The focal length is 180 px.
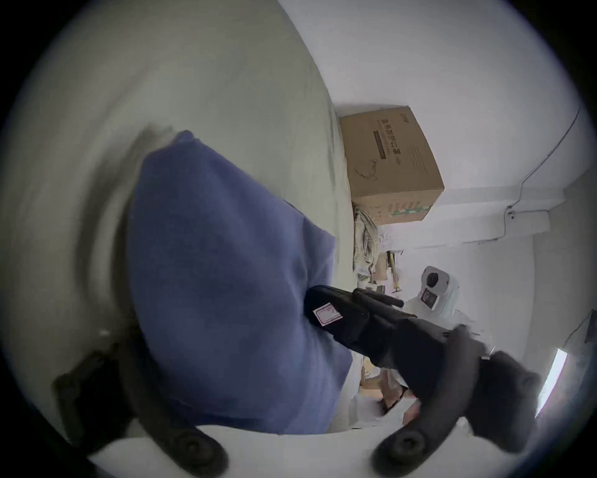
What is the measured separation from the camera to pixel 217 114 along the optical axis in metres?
0.09

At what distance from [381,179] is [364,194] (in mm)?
117

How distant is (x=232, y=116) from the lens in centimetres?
10.1

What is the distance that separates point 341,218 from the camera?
1.543ft

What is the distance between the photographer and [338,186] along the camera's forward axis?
0.48m

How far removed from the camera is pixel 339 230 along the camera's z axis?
0.41 m

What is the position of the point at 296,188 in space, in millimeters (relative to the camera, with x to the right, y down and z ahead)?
(-2, -58, 197)

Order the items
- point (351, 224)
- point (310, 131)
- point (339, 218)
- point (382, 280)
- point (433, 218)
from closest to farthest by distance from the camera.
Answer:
point (310, 131) → point (339, 218) → point (351, 224) → point (382, 280) → point (433, 218)

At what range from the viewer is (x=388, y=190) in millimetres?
757

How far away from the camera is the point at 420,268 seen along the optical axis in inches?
111.07

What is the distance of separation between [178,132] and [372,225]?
857mm

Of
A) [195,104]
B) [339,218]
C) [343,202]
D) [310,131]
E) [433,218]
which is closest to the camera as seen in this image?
[195,104]

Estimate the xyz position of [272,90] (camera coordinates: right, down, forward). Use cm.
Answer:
(-3.1, -17.5, 15.7)

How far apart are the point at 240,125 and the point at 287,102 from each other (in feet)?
0.44

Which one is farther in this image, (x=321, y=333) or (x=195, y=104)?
(x=321, y=333)

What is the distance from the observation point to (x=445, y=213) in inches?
85.97

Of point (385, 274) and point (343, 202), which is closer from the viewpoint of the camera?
point (343, 202)

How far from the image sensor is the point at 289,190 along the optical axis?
0.18 meters

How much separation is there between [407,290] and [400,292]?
184 mm

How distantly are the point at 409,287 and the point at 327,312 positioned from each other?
3.45 meters

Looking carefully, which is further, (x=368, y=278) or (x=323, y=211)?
(x=368, y=278)

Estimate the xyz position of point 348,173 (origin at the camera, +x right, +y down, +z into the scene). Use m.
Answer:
(0.259, -0.344, 0.855)

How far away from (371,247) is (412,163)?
19.35 inches
